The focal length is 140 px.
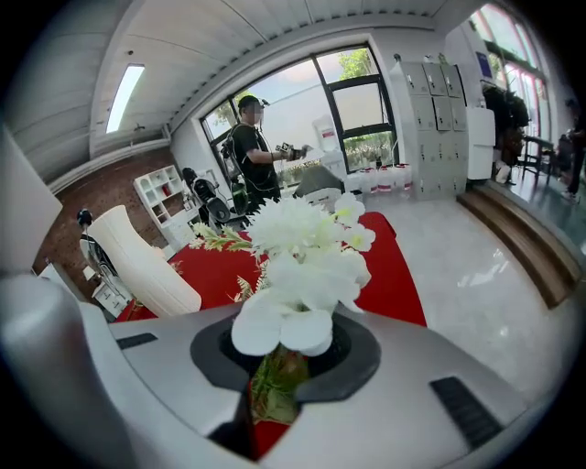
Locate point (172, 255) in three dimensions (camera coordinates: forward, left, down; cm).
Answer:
(268.9, 278.2, 56.1)

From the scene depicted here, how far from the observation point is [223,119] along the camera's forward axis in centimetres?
229.2

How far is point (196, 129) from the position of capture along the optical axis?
228.7 centimetres

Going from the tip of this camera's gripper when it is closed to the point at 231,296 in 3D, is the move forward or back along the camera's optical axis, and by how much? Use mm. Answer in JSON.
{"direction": "forward", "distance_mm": 128}

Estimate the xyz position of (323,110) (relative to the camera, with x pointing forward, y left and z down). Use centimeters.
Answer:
(185.5, -56.9, -203.7)

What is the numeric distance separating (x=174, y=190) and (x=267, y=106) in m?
2.783

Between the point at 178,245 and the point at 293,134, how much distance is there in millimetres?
3246

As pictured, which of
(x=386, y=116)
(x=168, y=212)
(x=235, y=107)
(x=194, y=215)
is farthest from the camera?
(x=194, y=215)

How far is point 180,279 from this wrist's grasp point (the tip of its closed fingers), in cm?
23.8

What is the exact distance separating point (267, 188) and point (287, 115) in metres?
1.851

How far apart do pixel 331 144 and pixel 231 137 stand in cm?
129.6

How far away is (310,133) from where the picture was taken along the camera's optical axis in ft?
7.060

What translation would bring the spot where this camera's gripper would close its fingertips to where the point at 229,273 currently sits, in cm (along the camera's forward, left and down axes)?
(19.3, 13.3, 4.4)

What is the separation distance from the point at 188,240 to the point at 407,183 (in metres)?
4.122

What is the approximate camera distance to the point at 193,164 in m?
2.777

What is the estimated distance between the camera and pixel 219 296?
0.799 ft

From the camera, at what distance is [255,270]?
278mm

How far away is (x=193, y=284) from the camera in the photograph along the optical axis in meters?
0.306

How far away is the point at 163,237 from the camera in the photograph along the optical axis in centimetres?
253.6

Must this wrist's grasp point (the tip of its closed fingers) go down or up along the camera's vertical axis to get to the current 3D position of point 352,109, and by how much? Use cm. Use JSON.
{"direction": "up", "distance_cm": 206.2}

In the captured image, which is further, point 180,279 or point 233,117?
point 233,117

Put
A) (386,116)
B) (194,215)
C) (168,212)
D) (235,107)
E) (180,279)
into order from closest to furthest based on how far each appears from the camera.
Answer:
(180,279) → (386,116) → (235,107) → (168,212) → (194,215)

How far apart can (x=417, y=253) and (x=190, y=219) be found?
413.0 cm

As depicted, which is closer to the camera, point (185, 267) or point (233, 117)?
point (185, 267)

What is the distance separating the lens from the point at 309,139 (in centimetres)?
222.8

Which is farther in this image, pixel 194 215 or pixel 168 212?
pixel 194 215

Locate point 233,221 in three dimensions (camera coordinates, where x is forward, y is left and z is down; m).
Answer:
(3.414, 1.462, -0.265)
